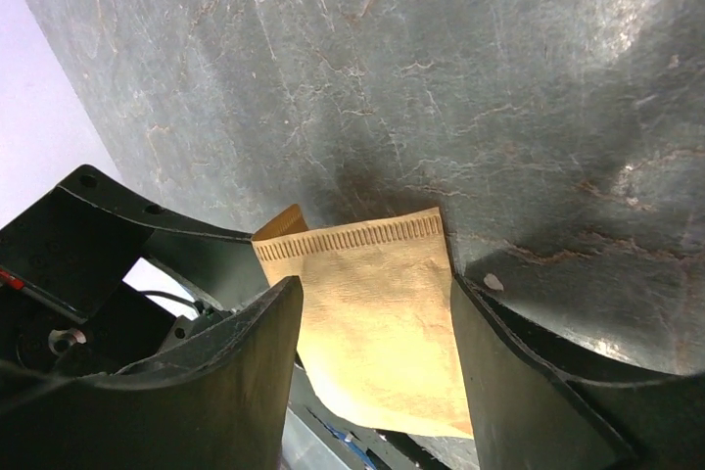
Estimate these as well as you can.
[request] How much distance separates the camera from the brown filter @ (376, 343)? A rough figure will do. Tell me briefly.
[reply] Roughly 17 centimetres.
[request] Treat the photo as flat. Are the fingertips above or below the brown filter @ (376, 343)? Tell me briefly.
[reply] In the photo, the fingertips are above the brown filter @ (376, 343).
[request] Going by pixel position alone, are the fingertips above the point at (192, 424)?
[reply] Yes.
